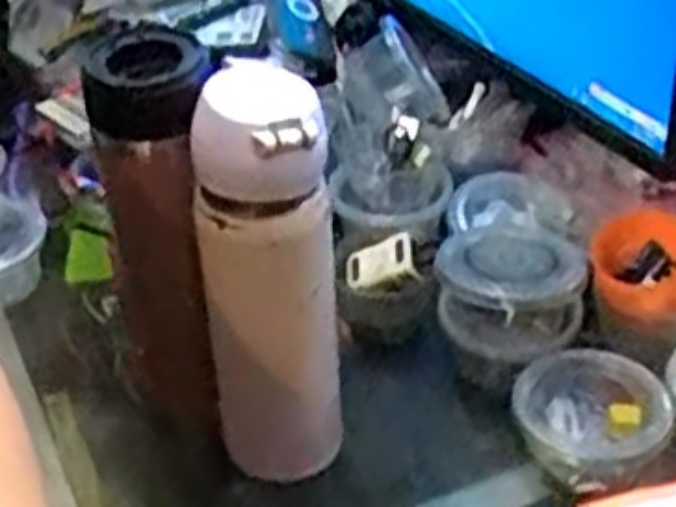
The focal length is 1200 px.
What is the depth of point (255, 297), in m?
0.57
